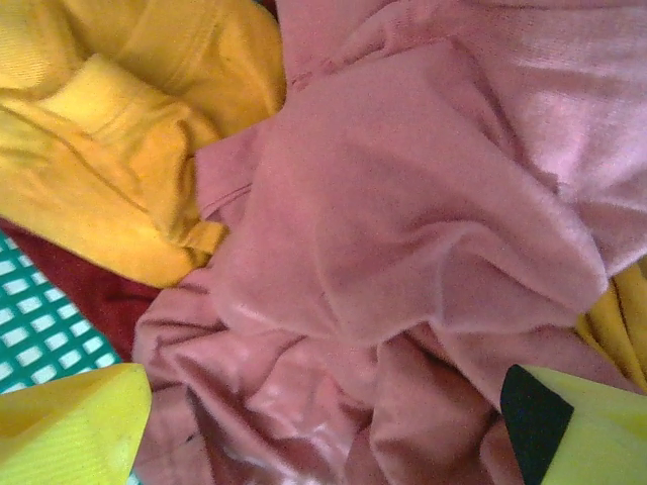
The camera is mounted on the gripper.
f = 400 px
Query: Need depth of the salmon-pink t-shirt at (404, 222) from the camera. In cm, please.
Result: Roughly 12 cm
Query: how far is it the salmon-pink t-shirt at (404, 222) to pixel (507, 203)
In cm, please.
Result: Roughly 3 cm
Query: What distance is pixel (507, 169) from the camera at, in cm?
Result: Roughly 11 cm
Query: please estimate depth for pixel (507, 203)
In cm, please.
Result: Roughly 12 cm
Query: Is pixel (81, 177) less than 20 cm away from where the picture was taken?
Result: Yes
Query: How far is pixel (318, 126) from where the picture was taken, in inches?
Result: Roughly 5 in
